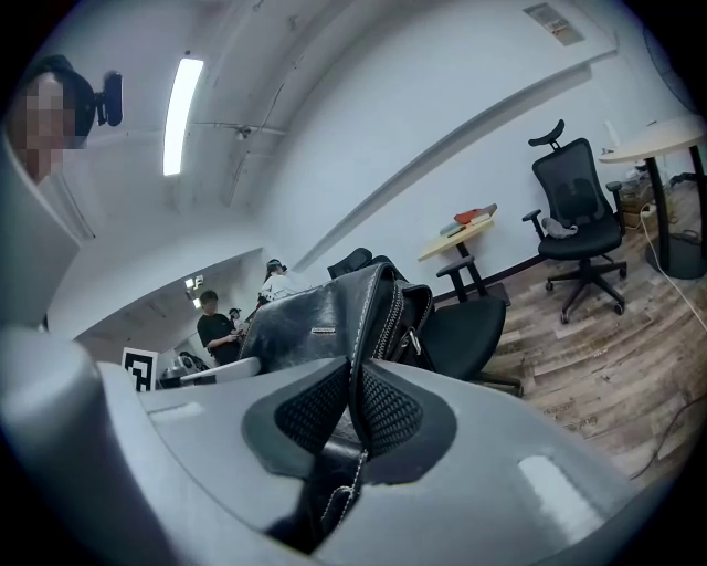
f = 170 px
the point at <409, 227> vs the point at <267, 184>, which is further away the point at <267, 184>
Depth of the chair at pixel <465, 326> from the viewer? 0.63m
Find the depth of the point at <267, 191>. 2.41m
